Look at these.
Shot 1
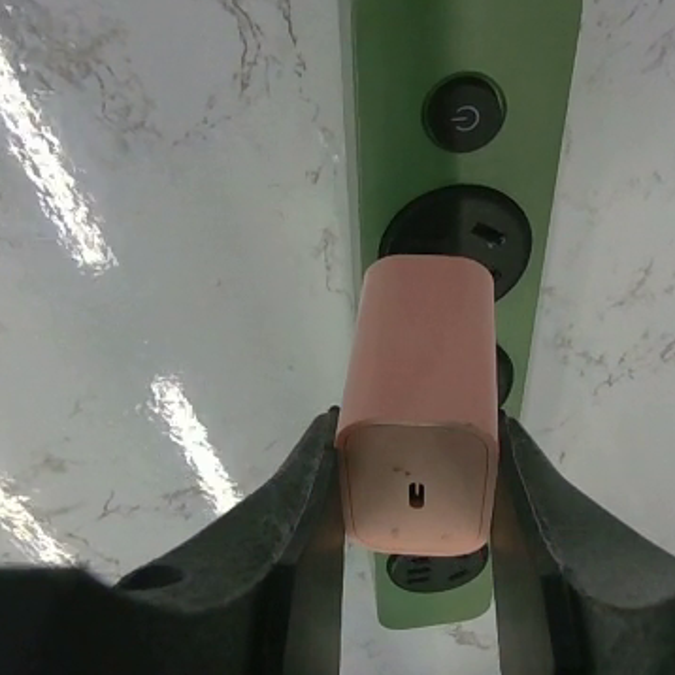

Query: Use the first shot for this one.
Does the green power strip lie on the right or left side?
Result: Right.
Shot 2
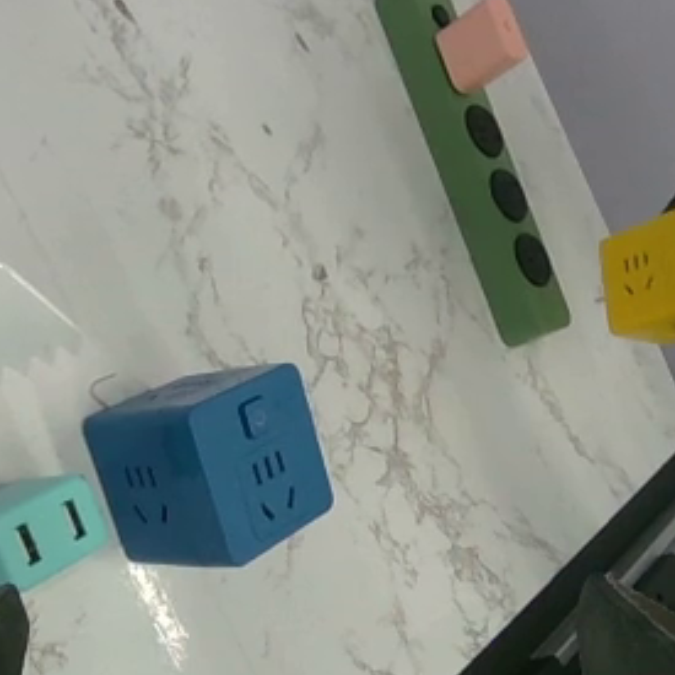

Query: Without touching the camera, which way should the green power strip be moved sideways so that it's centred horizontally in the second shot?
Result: Left.
